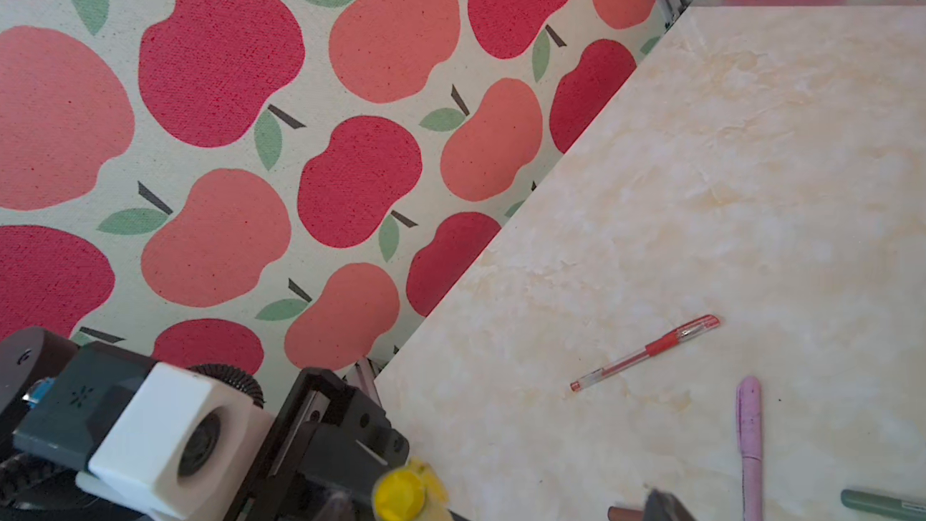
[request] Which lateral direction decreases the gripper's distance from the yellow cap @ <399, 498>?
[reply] left
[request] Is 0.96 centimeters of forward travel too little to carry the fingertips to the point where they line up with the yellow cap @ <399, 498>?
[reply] yep
